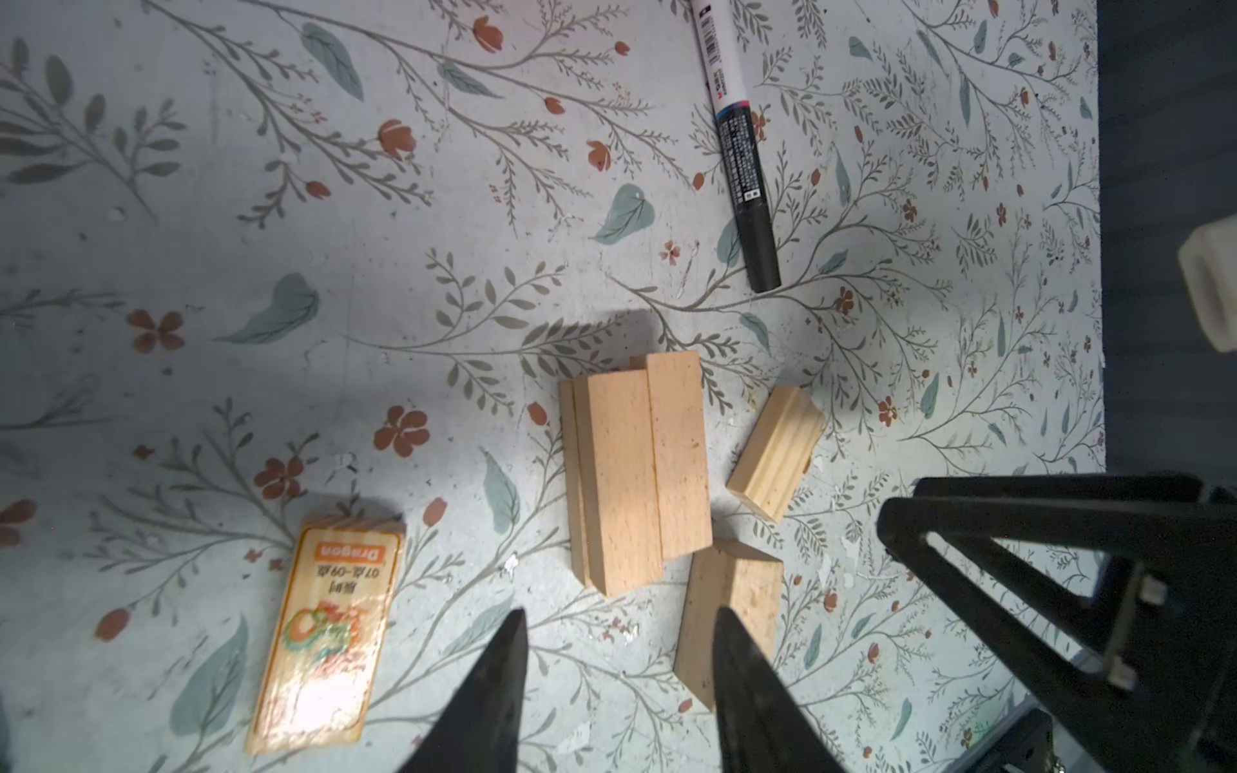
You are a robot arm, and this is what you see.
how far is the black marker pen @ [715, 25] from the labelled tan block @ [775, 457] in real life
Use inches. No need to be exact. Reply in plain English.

The 3D distance between the labelled tan block @ [775, 457] and the black marker pen @ [715, 25] comes to 7 in.

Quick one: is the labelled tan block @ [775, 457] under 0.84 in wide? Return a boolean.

False

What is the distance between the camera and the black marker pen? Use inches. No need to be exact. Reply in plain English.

The distance from the camera to the black marker pen comes out to 8 in.

